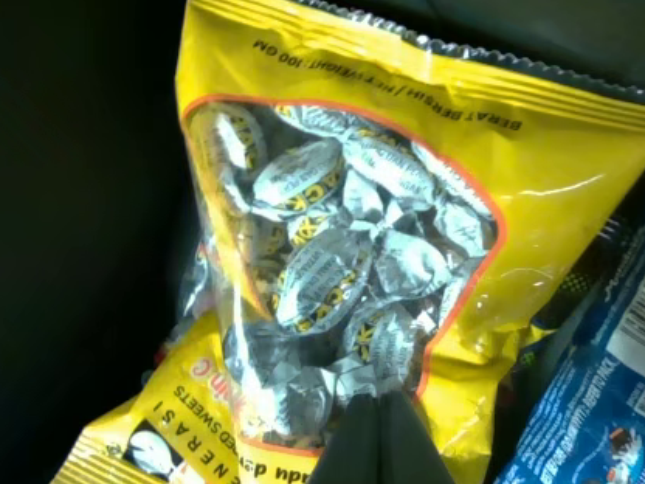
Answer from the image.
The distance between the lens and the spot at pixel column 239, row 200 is 4.4 inches.
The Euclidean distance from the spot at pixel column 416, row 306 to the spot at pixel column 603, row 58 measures 2.3 inches.
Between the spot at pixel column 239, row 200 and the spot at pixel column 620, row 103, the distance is 3.1 inches.
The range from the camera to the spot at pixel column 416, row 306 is 4.2 inches.
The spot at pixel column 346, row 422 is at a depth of 3.1 inches.
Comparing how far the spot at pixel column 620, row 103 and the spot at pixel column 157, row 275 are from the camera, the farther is the spot at pixel column 157, row 275.
